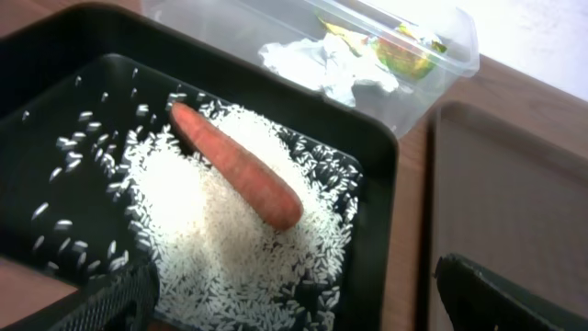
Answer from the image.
Question: how far the black tray at (x=96, y=41) from gripper fingers
Report lengths in mm. Tell me briefly.
Answer: Straight-line range from the fingertips to the black tray at (x=96, y=41): 262 millimetres.

Question: How far into the scene is the carrot at (x=264, y=189), counting from the camera? Report lengths in mm. Tell me briefly.
Answer: The carrot at (x=264, y=189) sits 189 millimetres from the camera.

Question: Relative to the hand, does the carrot at (x=264, y=189) fall on the left or right? Tell me briefly.
Answer: For alignment with the carrot at (x=264, y=189), the direction of travel is left.

